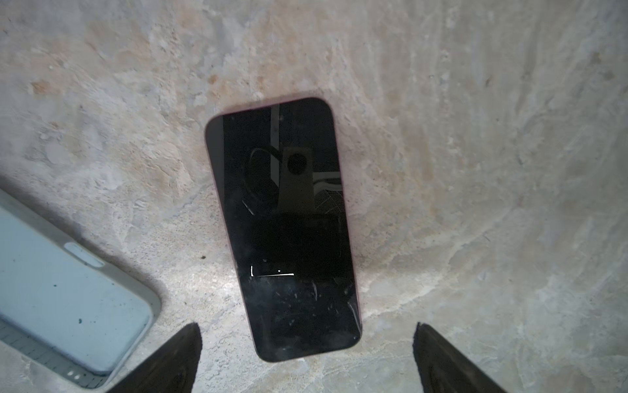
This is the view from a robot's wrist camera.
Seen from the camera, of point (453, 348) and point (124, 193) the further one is point (124, 193).
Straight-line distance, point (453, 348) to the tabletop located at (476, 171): 10.6 cm.
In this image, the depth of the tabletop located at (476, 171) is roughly 13.6 cm.
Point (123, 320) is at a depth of 14.2 cm.
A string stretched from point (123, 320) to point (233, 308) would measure 7.0 cm.
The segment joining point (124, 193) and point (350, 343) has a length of 16.5 cm.
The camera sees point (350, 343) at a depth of 14.4 cm.
